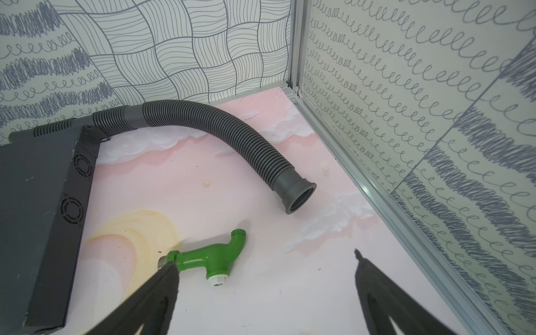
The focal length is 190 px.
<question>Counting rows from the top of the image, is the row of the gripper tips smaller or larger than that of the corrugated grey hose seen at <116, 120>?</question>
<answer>Larger.</answer>
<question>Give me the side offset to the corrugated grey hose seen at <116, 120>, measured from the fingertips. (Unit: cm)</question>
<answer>28.9 to the left</answer>
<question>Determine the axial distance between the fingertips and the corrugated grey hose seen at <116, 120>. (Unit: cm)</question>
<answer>29.2</answer>
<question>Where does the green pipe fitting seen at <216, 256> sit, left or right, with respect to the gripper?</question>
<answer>left</answer>
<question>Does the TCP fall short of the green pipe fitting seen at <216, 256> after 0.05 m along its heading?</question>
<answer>Yes.</answer>
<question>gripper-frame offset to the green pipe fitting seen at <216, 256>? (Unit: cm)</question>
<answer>6.0 to the left, then 10.5 down, then 9.3 forward</answer>
